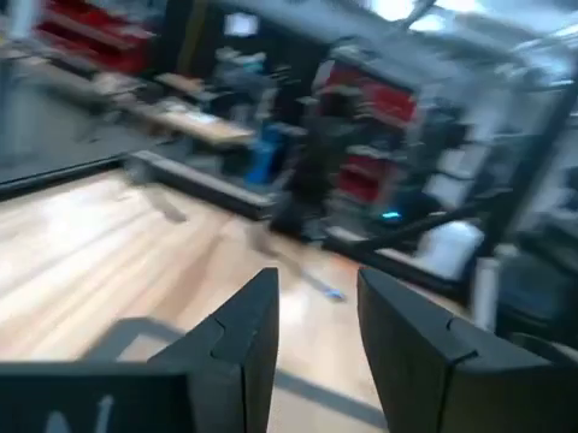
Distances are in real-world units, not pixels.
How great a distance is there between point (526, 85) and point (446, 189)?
52.18 inches

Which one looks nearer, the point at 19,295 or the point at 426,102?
the point at 19,295

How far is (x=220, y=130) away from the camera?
2.447m

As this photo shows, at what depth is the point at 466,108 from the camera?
427.8 cm

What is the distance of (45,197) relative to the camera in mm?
548

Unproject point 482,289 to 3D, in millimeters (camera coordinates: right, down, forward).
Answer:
(372, 140, 750)

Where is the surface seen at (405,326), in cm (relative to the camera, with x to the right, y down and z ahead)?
(2.2, 2.0, 7.2)

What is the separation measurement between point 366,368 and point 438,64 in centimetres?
451.6

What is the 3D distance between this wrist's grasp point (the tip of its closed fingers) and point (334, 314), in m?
0.458

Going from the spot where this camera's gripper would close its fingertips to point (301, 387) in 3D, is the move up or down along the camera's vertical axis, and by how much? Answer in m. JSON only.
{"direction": "down", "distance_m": 0.147}

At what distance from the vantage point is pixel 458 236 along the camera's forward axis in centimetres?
92.3

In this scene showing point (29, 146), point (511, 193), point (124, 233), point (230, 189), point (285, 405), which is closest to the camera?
point (285, 405)

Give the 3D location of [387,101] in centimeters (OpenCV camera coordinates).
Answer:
(111.1, -130.4, 443.7)

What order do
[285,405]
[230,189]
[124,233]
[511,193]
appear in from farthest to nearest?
[230,189], [511,193], [124,233], [285,405]

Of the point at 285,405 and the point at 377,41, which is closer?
the point at 285,405

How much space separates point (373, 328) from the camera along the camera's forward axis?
0.090m

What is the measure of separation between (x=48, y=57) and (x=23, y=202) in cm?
218.3

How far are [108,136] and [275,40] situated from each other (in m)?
2.258

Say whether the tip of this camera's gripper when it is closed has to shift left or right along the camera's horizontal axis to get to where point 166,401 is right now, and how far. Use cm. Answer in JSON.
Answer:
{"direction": "left", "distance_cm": 2.0}

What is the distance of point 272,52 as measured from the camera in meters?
4.454

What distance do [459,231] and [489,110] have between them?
3.921 metres

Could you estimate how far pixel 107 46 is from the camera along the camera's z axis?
4786 millimetres

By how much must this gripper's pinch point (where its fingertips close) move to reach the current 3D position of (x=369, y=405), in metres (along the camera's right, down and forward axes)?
(0.072, 0.172, 0.282)

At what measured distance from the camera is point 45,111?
13.031 feet

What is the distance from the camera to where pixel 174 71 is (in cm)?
476.2

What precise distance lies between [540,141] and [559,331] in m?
0.418

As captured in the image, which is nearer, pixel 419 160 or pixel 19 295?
pixel 19 295
